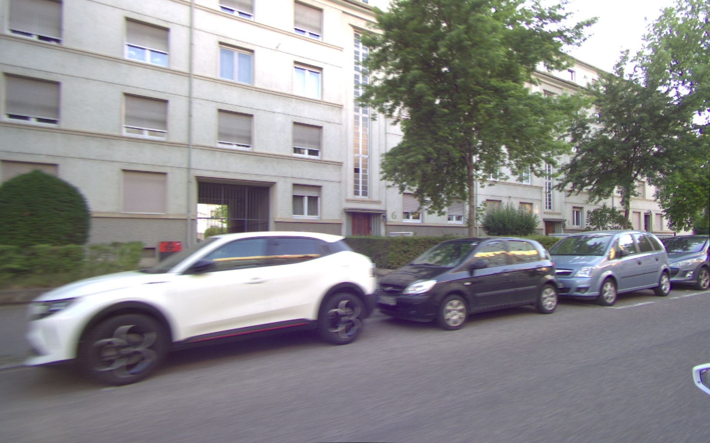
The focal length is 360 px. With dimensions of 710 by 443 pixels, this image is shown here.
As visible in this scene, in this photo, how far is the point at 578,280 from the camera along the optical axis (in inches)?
301

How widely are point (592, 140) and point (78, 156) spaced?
21814mm

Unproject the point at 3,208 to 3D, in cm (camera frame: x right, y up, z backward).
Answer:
(-809, 35, -831)

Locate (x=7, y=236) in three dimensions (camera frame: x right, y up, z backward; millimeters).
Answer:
(-8030, -261, -8341)

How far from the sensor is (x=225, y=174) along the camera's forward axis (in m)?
16.5

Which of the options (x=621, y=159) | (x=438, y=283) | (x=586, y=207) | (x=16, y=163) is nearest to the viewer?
(x=438, y=283)

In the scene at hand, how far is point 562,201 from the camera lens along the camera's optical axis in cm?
2975

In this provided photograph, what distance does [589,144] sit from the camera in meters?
17.0

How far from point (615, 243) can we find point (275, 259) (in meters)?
7.96

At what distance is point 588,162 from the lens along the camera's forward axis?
20290 millimetres

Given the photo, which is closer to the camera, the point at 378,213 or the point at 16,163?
the point at 16,163

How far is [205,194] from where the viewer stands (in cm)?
2295

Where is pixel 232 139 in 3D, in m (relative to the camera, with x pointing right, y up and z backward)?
(-5.82, 3.76, -16.85)

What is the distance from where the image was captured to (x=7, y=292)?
735cm

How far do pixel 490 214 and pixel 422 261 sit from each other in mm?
15766

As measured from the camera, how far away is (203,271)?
13.6 ft

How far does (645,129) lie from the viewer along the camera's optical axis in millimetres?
15581

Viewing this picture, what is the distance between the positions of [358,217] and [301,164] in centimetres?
449

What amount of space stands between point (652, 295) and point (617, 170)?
1113cm

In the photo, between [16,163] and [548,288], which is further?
[16,163]

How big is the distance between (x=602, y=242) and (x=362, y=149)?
14.7 meters

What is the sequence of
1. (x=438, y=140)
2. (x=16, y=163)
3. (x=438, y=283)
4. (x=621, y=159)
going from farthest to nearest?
(x=621, y=159)
(x=16, y=163)
(x=438, y=140)
(x=438, y=283)

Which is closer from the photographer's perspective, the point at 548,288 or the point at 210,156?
the point at 548,288
